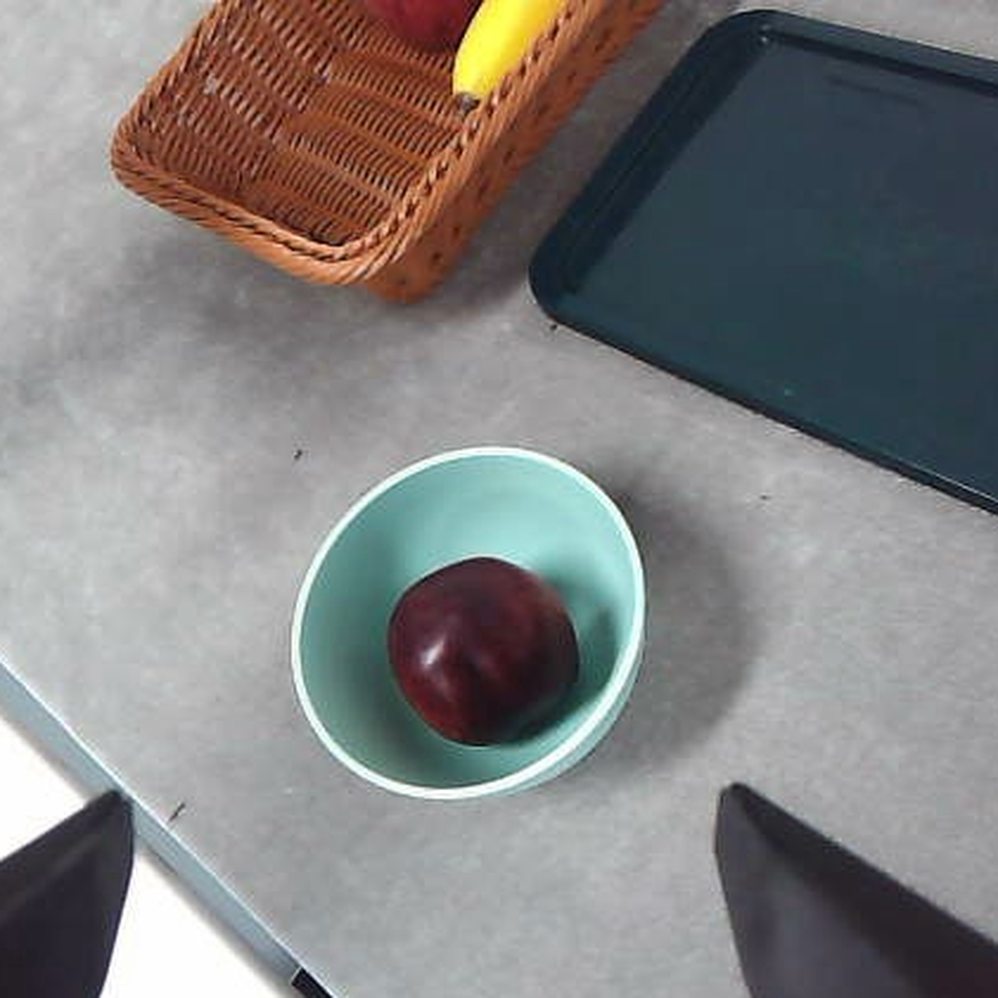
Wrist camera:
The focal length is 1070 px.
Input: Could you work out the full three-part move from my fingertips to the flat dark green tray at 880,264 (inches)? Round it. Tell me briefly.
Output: That's 7 inches right, 1 inch up and 12 inches forward.
